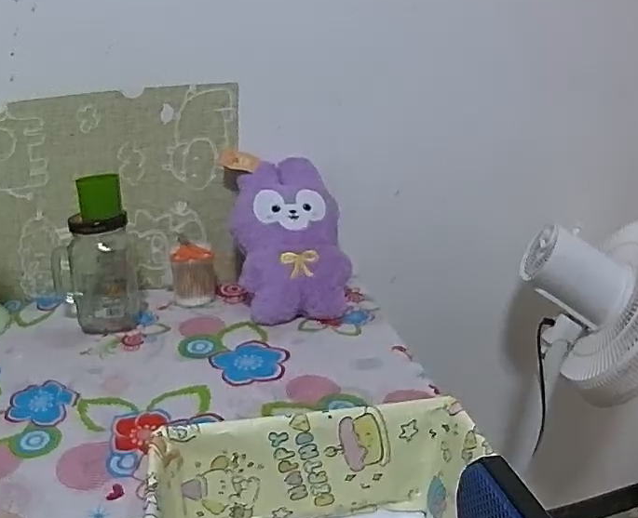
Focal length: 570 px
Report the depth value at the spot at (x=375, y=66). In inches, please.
30.1
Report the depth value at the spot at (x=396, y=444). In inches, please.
13.8
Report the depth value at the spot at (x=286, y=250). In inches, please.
26.8
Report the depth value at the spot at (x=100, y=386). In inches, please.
21.0
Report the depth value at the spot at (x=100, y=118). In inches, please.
27.6
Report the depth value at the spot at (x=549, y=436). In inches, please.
42.6
